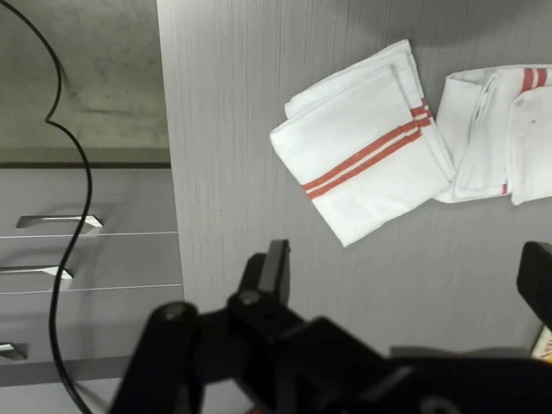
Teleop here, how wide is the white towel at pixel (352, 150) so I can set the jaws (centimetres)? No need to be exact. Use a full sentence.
The breadth of the white towel at pixel (352, 150) is about 14 cm.
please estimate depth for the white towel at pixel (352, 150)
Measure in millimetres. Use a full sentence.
From the lens, the white towel at pixel (352, 150) is about 456 mm away.
